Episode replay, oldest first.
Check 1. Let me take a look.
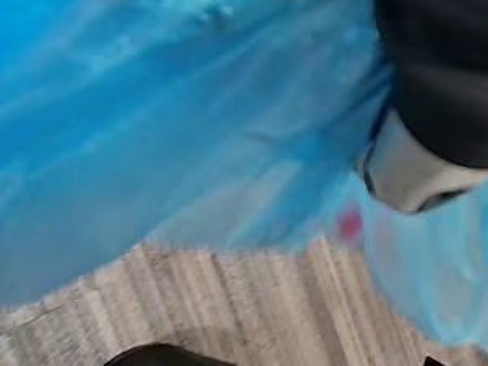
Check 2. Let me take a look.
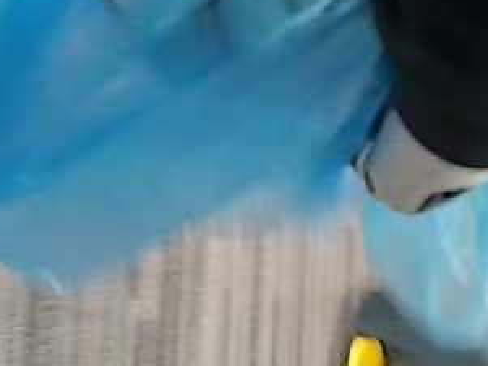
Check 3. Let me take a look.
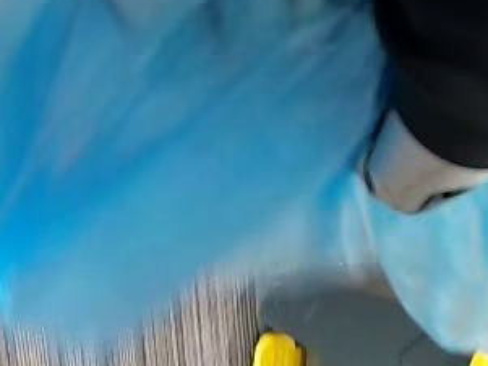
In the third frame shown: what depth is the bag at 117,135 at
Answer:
~103 mm
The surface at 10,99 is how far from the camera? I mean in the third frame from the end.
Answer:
~99 mm
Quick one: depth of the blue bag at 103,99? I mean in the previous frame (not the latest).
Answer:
~101 mm
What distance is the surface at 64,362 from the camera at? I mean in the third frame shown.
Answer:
~671 mm
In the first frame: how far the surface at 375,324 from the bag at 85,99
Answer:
~846 mm
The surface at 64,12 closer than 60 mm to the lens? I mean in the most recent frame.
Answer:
Nope
